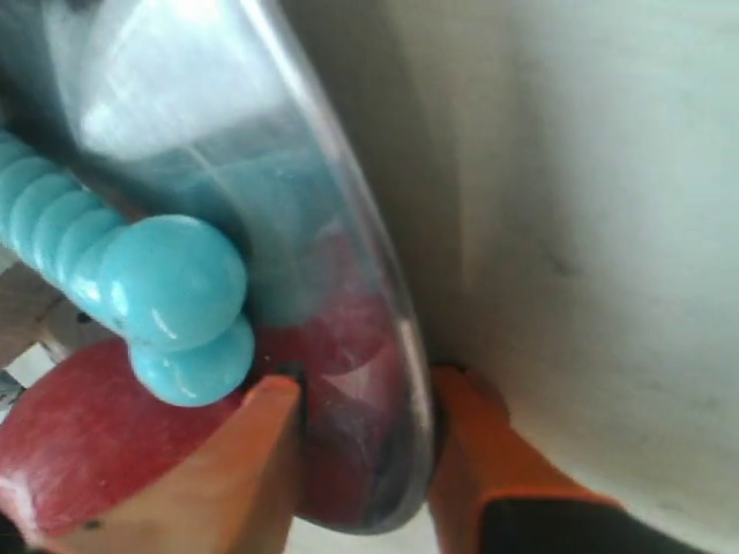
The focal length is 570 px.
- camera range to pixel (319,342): 4.8 inches.
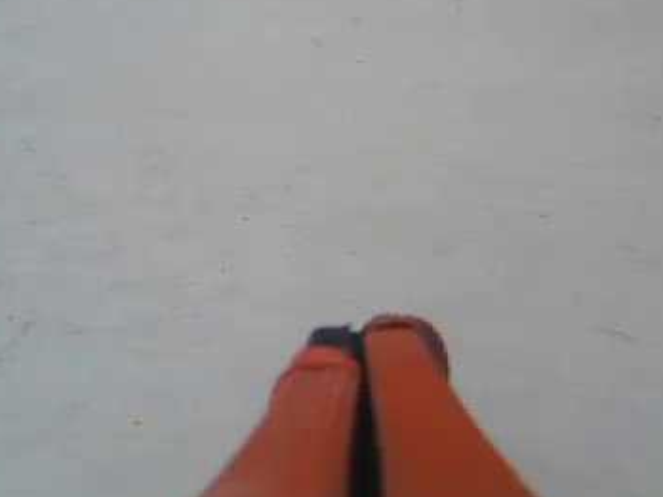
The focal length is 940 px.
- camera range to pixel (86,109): 18.5 inches.
